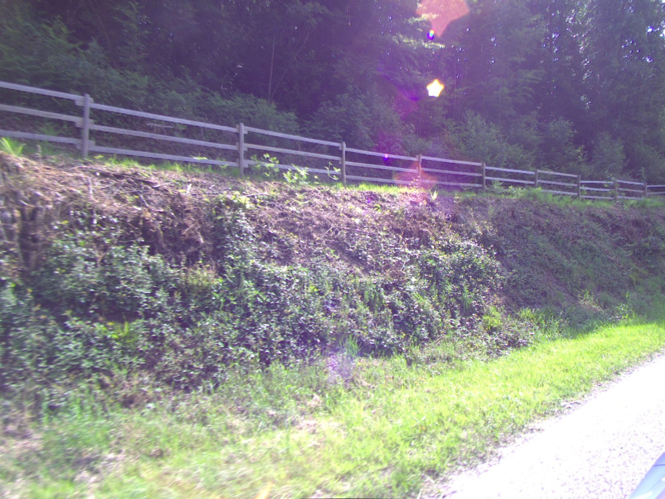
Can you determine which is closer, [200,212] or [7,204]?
[7,204]

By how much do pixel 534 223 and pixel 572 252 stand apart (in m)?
1.25

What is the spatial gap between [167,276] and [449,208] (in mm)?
7382

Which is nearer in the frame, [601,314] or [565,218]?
[601,314]

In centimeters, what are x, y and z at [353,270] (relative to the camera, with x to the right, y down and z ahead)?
(37, 34, 712)

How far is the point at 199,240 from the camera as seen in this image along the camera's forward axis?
5.84 m

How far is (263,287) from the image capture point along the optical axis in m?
5.92

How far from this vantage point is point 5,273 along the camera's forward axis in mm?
4309

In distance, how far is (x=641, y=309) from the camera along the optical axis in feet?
32.8

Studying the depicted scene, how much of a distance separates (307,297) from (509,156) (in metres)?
16.1

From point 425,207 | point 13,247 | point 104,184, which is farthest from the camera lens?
point 425,207

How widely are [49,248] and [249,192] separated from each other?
316 centimetres

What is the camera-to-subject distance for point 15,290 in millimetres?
4331

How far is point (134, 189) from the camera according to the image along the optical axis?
19.6ft

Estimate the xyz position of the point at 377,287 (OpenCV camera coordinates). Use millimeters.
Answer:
(764, 627, 6974)

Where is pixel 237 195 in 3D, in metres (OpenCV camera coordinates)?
(-1.49, -0.82, 6.56)

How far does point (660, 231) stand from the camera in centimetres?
1528

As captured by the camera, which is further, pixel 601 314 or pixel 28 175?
pixel 601 314

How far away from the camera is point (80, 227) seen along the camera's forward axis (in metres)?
5.14

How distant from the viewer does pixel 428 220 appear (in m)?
9.53

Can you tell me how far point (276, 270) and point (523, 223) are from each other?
829 cm

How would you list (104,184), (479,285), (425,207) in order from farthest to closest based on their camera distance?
(425,207), (479,285), (104,184)

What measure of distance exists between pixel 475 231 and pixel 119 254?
304 inches
